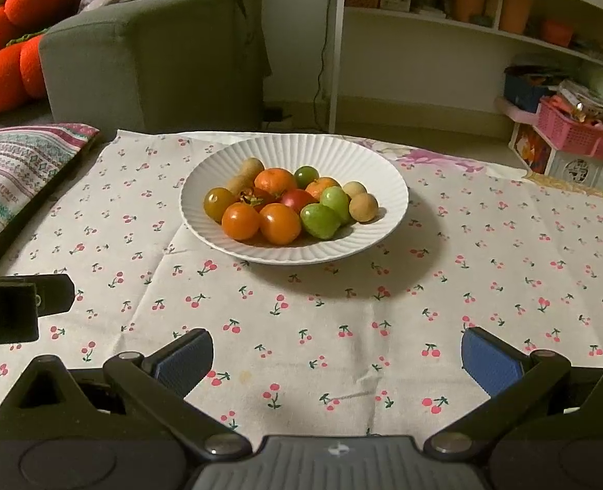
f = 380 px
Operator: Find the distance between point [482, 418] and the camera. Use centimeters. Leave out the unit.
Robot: 5.9
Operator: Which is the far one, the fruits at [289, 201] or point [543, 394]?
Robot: fruits at [289, 201]
